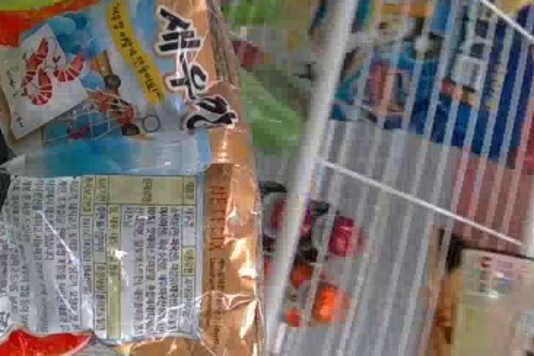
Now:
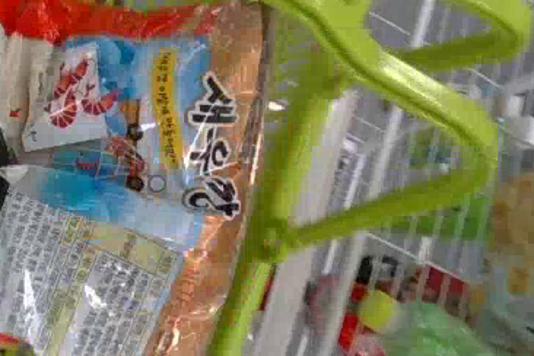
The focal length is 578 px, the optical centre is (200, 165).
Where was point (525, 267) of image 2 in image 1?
[299, 29]
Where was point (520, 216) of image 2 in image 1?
out of view
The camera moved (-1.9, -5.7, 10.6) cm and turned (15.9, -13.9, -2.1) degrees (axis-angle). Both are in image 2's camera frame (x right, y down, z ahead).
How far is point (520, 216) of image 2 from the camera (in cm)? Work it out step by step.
Same point in image 1: out of view, so can't triangulate
Estimated depth ≈ 51.8 cm
